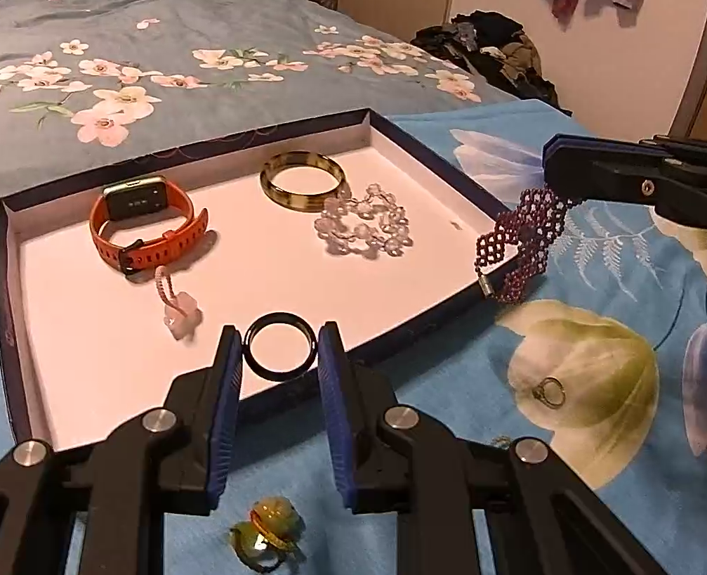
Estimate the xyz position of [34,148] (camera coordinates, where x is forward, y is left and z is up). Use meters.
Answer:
(0.360, 0.346, 0.144)

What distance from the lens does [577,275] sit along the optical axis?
0.947 ft

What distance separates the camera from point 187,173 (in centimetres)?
27.5

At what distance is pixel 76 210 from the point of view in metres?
0.236

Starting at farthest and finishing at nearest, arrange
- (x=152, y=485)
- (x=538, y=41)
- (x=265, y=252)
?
(x=538, y=41), (x=265, y=252), (x=152, y=485)

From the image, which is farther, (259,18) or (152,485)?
(259,18)

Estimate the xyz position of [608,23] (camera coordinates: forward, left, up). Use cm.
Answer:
(116.6, -99.7, 89.2)

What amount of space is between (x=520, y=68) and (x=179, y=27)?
1.268 meters

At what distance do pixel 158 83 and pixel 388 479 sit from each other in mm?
652

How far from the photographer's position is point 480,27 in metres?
1.454

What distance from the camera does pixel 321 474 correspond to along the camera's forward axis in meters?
0.173

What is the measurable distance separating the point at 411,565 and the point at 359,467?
0.081 ft

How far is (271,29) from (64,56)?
19.66 inches

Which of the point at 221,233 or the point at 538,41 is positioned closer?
the point at 221,233

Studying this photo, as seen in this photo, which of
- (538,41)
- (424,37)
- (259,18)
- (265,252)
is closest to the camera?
(265,252)

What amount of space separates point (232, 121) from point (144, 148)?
0.392 ft

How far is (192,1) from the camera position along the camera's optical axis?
3.287 feet

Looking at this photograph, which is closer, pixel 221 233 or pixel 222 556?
pixel 222 556

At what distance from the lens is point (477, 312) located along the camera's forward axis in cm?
25.0

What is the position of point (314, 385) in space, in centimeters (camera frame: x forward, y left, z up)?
(18.5, 1.6, -4.3)

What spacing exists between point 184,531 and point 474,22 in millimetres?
1851

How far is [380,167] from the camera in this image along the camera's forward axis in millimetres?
338

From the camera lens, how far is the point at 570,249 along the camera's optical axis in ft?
1.017
